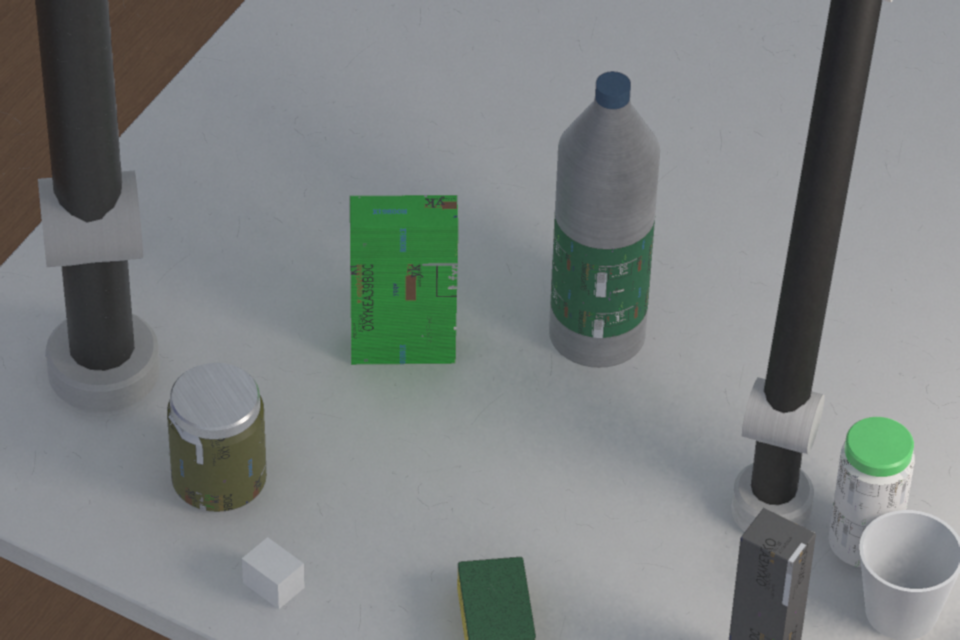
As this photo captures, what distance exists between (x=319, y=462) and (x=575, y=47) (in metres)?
0.58

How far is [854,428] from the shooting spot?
302.1 centimetres

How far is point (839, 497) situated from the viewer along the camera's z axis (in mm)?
3050

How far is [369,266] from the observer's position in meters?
3.15

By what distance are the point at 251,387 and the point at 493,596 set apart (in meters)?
0.27

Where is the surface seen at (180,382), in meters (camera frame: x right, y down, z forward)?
(-0.254, 0.053, 3.074)

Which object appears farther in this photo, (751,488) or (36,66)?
(36,66)

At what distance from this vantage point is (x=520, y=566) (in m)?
3.04

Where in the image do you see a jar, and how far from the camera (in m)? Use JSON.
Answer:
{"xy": [216, 437], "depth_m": 3.049}

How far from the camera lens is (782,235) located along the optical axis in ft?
11.02

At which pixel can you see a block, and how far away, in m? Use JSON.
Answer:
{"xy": [273, 573], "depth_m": 3.038}

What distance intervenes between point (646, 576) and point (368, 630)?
9.58 inches

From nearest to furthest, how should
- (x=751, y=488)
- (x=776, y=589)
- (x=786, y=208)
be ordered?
(x=776, y=589), (x=751, y=488), (x=786, y=208)

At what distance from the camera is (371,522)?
311.9cm

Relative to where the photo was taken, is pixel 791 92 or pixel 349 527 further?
pixel 791 92

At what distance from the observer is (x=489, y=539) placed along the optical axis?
310.9cm

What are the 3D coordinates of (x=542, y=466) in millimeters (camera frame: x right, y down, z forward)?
(55, 128, 3165)

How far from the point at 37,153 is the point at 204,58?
1204mm

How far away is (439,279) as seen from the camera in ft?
10.37
